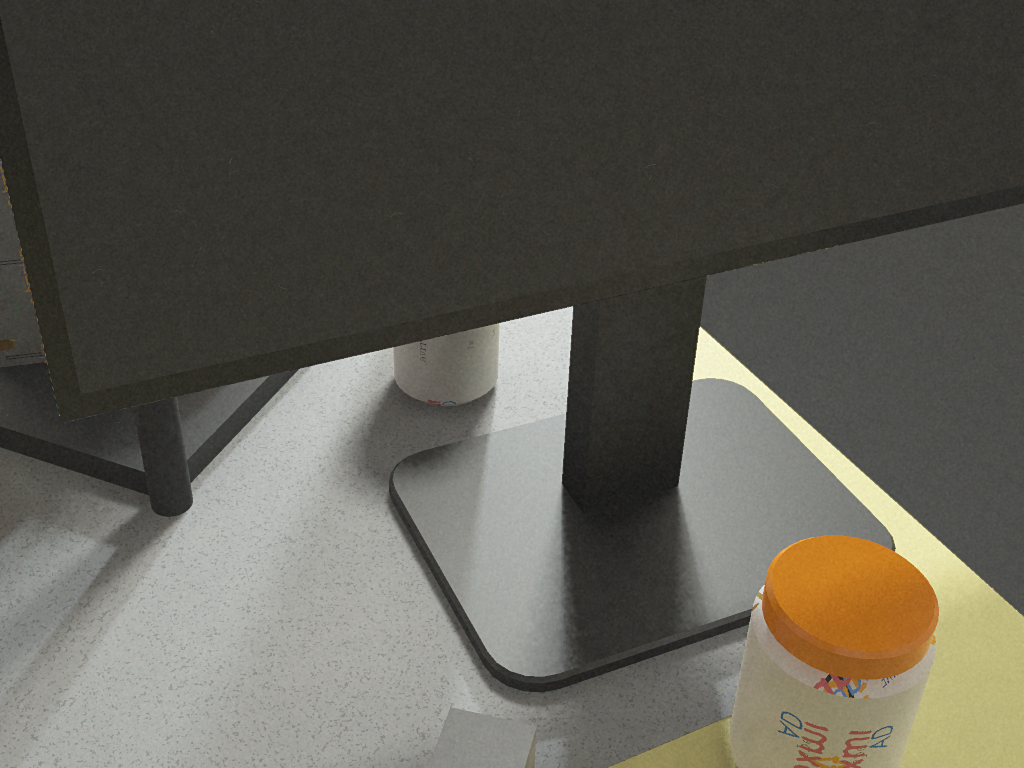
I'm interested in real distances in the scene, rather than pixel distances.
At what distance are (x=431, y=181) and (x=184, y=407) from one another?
27.2 centimetres

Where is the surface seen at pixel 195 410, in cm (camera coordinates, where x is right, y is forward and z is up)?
(-17.1, 70.2, -1.4)

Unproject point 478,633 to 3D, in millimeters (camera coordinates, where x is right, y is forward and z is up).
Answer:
(-15, 585, -113)

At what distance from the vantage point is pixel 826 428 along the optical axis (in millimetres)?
1907

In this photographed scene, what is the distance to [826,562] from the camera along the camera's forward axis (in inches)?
19.77

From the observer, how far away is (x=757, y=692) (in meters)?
0.504

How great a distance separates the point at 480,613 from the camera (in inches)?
23.44

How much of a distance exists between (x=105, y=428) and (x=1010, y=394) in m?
1.627

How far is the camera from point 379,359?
0.772 metres

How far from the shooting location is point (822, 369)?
79.82 inches

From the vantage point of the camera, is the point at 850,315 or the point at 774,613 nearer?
the point at 774,613

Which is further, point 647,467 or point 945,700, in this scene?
point 647,467

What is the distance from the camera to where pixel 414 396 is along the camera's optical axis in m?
0.732

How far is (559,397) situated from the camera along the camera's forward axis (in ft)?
2.448

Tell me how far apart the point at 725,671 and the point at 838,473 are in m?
0.161

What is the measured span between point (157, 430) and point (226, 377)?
0.136m

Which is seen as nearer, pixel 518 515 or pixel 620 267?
pixel 620 267

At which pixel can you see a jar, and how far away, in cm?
(834, 658), 46.9 cm
